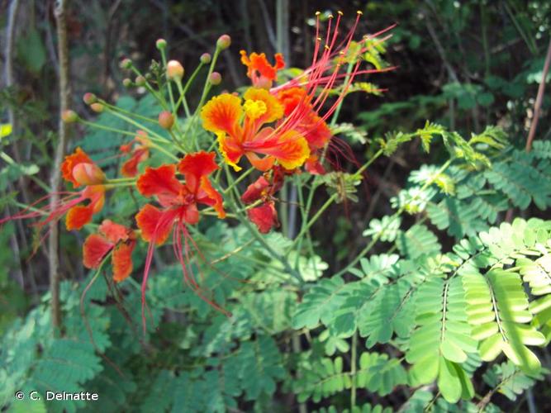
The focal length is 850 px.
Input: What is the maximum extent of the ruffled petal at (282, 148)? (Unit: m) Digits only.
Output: 0.031
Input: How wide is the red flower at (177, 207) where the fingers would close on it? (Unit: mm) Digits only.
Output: 42
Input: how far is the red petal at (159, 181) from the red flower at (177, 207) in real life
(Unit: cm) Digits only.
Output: 1.7
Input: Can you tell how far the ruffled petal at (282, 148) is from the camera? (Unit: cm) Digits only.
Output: 39.6
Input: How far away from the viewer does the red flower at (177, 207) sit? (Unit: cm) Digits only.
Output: 41.4
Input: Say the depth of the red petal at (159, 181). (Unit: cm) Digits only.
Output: 40.5
